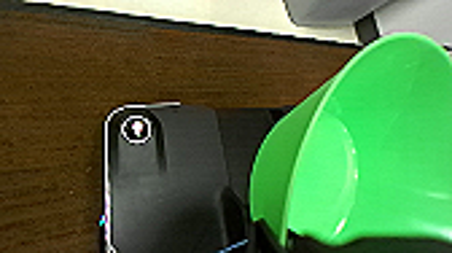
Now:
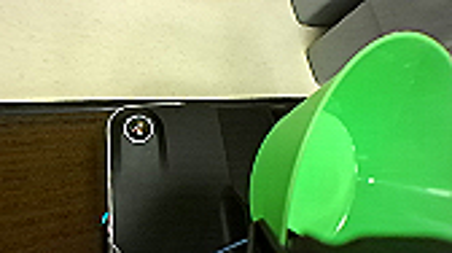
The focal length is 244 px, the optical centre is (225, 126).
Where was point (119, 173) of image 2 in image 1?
[117, 173]
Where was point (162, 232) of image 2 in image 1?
[160, 233]
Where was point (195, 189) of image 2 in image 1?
[193, 189]
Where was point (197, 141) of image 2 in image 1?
[195, 141]
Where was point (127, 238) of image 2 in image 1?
[125, 239]
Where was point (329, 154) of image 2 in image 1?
[327, 152]
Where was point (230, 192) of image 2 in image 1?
[227, 193]
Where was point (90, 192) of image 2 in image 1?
[87, 193]
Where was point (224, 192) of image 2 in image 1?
[223, 192]
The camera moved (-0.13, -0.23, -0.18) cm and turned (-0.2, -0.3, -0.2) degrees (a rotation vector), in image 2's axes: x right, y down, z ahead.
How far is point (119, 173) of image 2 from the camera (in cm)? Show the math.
Match in image 1: (117, 173)
Lens distortion: small
Without the rotation = (117, 173) rotated by (0.2, 0.3, 0.2) degrees = (118, 172)
Shift in x = 118 − 119 = -1 px, too small to triangulate
Depth by eye ≈ 43.4 cm
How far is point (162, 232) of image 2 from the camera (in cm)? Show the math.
Match in image 1: (160, 233)
Lens distortion: small
Without the rotation = (160, 233) rotated by (0.2, 0.3, 0.2) degrees = (161, 232)
Shift in x = 161 − 162 = -1 px, too small to triangulate
Depth by eye ≈ 42.8 cm
